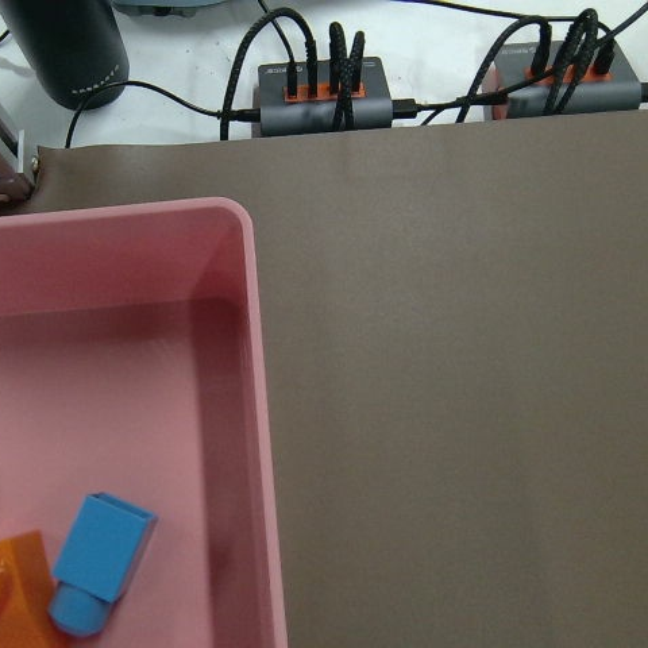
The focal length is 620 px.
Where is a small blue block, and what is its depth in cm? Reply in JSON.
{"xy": [108, 536], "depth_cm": 27.9}
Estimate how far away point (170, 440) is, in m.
0.321
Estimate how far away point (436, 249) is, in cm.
34.2
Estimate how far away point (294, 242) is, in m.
0.346
